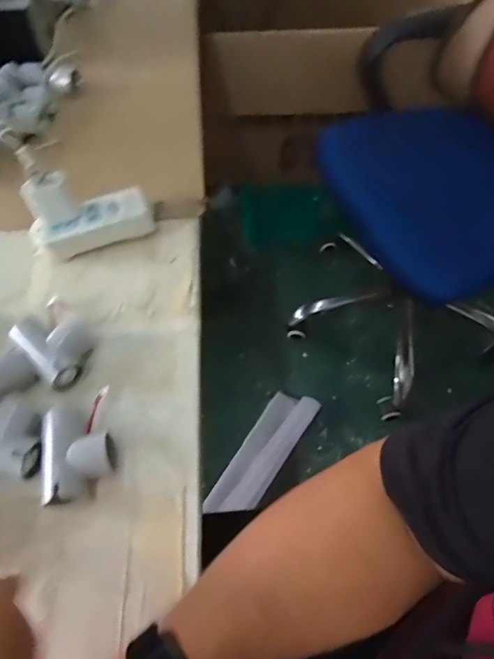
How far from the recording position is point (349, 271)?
1.445m

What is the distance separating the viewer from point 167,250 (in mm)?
495

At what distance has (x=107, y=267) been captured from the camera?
485 mm

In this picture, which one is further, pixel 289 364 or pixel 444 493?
pixel 289 364

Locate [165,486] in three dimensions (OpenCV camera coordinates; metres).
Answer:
(-0.069, 0.131, 0.374)

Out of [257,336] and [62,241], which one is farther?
[257,336]

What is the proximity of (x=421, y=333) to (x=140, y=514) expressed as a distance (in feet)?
3.427

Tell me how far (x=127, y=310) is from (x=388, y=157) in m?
0.639

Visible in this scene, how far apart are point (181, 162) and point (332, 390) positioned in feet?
2.596

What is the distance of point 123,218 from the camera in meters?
0.482

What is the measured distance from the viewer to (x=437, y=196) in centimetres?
85.1

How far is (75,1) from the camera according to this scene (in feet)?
2.447

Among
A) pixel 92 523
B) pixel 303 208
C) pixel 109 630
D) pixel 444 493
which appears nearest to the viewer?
pixel 444 493

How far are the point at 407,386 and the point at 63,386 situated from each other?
93.8cm

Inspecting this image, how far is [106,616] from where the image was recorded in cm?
32.4

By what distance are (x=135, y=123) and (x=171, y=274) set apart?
0.301m

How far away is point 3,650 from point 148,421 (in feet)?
0.719

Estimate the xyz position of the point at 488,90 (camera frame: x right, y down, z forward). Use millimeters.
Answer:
(463, -458, 855)

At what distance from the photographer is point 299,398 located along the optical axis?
47.23 inches

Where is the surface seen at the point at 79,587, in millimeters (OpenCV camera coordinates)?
(-124, 191, 331)

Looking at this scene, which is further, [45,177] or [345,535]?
[45,177]

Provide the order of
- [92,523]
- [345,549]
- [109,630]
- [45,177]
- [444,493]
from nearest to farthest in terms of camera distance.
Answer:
[444,493] < [345,549] < [109,630] < [92,523] < [45,177]

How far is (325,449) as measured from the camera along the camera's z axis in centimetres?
115.6
